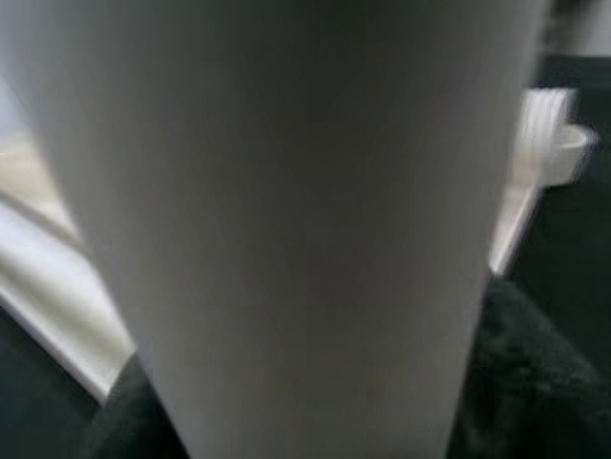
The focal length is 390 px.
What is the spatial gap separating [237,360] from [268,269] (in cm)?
2.0

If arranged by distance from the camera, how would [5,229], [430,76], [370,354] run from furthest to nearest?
1. [5,229]
2. [370,354]
3. [430,76]

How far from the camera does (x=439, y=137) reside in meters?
0.052

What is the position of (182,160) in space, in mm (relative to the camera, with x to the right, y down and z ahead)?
(-17, -10, 55)

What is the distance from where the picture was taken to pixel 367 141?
0.052 meters

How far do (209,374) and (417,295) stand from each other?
0.132ft

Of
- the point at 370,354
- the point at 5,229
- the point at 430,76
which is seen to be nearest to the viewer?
the point at 430,76

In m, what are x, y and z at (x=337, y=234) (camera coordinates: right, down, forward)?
(0.005, 0.001, 0.057)

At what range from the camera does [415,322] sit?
67mm

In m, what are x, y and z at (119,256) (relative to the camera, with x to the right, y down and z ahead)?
(-0.029, 0.004, 0.061)

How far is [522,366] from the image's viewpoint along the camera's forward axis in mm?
63

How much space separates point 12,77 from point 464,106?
0.205 feet

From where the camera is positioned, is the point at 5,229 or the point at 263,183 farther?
the point at 5,229

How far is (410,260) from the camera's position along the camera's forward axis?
6.0cm

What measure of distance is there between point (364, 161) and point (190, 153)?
24 mm

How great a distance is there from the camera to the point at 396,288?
0.063m

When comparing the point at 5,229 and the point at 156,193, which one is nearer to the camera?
the point at 156,193

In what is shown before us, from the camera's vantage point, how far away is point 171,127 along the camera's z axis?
52mm

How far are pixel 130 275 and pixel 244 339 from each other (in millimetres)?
22

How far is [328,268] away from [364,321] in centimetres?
1.3

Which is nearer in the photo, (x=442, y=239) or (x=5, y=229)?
(x=442, y=239)

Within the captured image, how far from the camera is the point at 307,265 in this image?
0.060 metres

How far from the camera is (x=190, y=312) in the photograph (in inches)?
2.58
